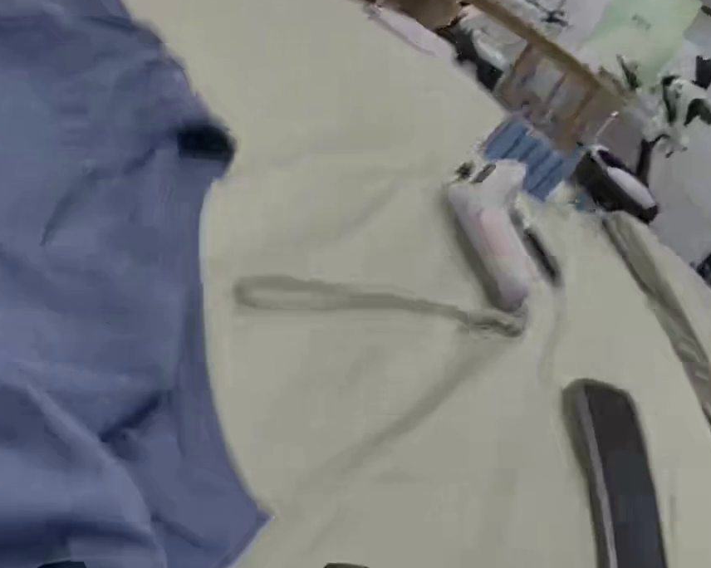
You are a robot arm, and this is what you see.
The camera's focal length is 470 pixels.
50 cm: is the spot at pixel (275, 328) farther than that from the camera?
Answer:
No.
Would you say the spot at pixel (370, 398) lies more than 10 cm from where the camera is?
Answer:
Yes.
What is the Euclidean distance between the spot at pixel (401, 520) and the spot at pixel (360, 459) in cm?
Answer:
2.9 cm.
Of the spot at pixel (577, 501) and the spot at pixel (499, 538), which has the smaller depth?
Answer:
The spot at pixel (499, 538).
